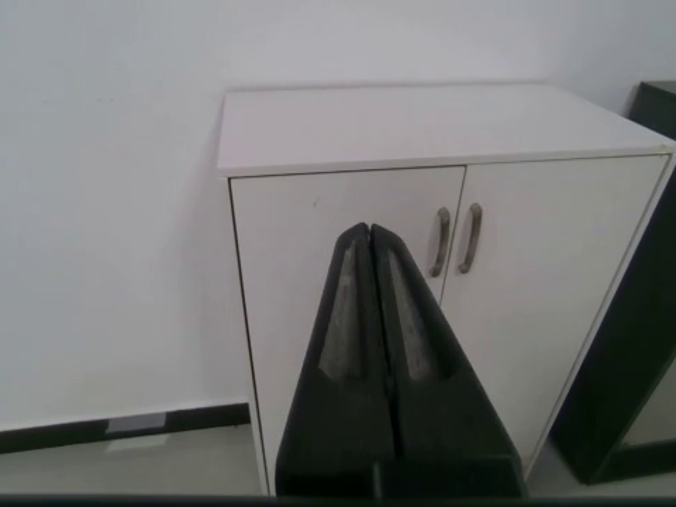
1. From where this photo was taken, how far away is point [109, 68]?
~63.0 cm.
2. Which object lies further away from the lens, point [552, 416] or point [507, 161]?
Point [552, 416].
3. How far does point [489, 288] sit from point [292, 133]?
~33.3 cm.
